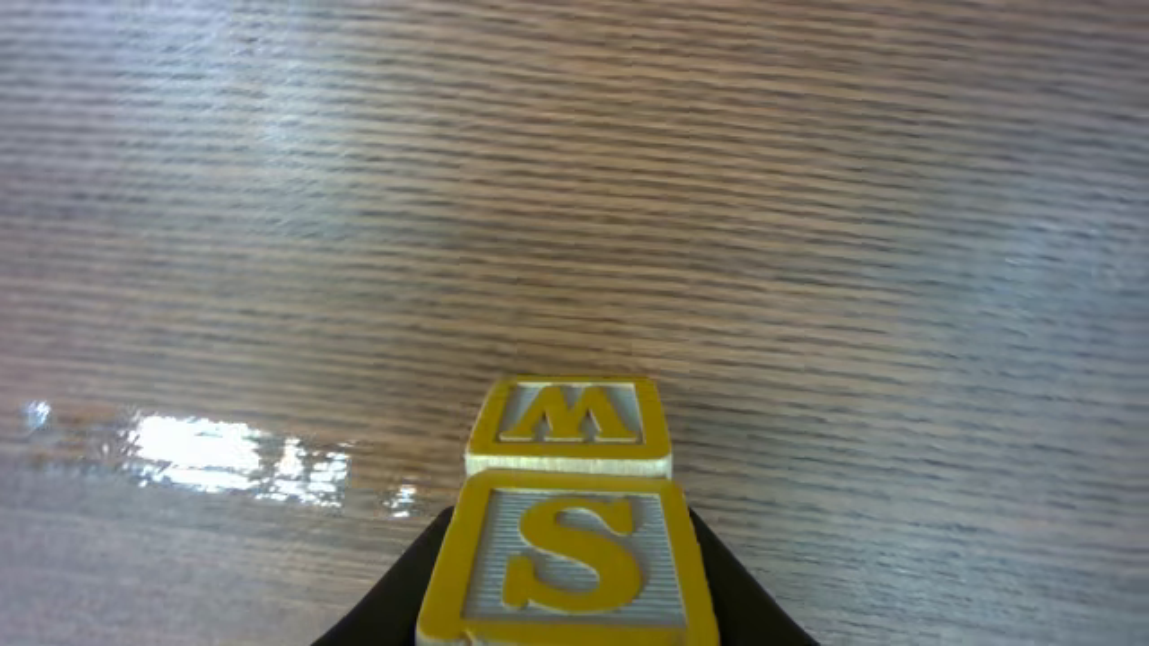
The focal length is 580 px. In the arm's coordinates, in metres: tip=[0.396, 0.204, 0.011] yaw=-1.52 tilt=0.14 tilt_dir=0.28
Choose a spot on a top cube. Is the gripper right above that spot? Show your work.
Top cube: pixel (577, 424)
Spot straight below the gripper: (572, 463)
Gap right in the picture ≈ 0.001 m
Gap up in the picture ≈ 0.018 m
Picture right, in the arm's axes = (cos(yaw), sin(yaw)) = (cos(-1.52), sin(-1.52)) = (0.051, -0.999)
Picture up, in the arm's axes = (-sin(yaw), cos(yaw)) = (0.999, 0.051)
Move = gap right × picture right + gap up × picture up = 0.001 × (0.051, -0.999) + 0.018 × (0.999, 0.051) = (0.018, 0.000) m
New position = tip + move = (0.396, 0.204) + (0.018, 0.000) = (0.414, 0.204) m
Length of the move = √(0.018² + 0.000²) = 0.018 m
Lined up (within 0.02 m)? 0.018 < 0.02, so yes
